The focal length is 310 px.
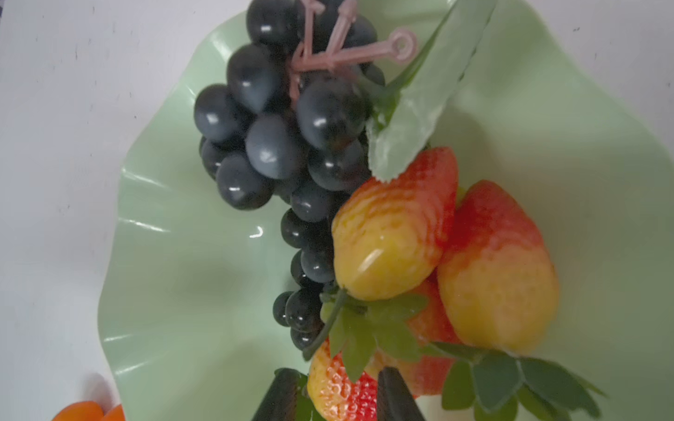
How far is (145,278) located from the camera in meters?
0.16

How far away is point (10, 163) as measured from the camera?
0.31 m

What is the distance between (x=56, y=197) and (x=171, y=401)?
0.782ft

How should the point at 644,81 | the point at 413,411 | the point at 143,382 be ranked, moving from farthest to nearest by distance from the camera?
the point at 143,382, the point at 644,81, the point at 413,411

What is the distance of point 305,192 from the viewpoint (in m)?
0.11

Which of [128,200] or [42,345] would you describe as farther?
[42,345]

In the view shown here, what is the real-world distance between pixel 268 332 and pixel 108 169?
196mm

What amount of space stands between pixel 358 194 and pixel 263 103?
0.129ft

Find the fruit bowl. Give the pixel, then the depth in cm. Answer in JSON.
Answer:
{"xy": [165, 280], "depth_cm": 16.8}

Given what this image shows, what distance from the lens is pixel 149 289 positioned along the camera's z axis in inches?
6.41

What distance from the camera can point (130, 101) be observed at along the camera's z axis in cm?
24.4

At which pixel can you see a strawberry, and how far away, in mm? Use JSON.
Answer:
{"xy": [341, 402], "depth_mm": 130}

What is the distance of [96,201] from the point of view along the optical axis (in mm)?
248

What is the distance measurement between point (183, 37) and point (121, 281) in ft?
0.59

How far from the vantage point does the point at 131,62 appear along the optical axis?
24.8 cm

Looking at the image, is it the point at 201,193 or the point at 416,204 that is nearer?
the point at 416,204

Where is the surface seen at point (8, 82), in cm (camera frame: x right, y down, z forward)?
(-40.1, -14.7, 33.5)

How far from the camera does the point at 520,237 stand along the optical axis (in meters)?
0.10

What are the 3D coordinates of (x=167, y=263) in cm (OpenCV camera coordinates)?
(-9.7, 2.8, 17.0)
